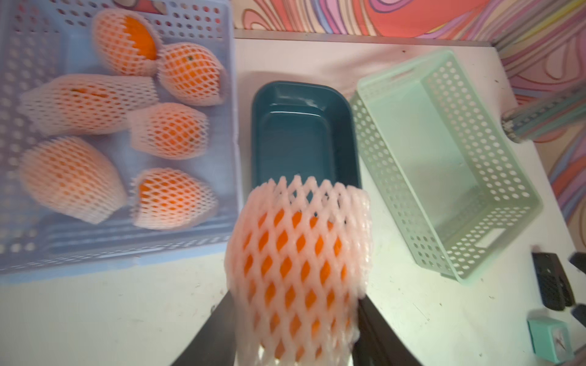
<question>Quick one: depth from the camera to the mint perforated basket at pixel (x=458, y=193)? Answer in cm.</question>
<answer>43.7 cm</answer>
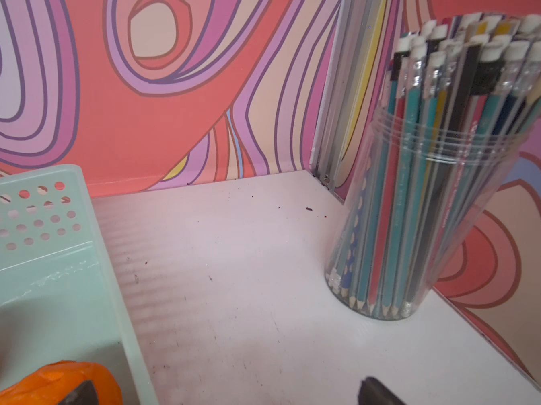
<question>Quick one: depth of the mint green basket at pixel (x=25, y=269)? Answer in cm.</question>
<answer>27.0 cm</answer>
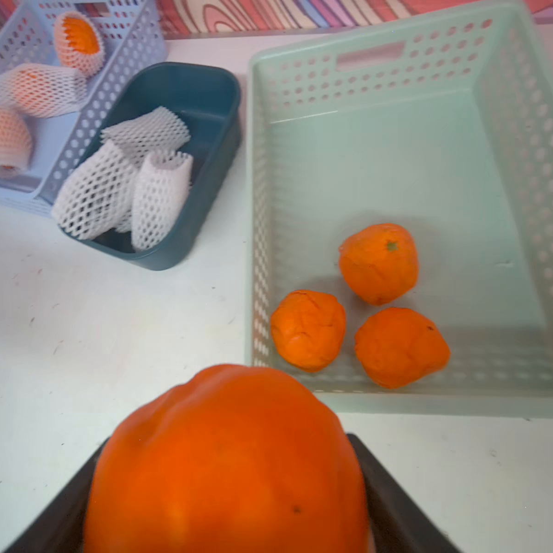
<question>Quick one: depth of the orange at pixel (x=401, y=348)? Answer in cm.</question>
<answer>23.6 cm</answer>
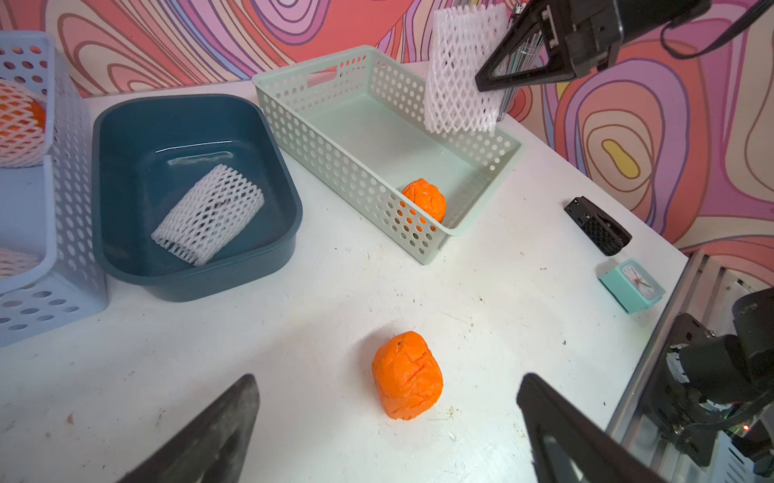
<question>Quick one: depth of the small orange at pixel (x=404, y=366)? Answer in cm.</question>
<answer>22.9 cm</answer>
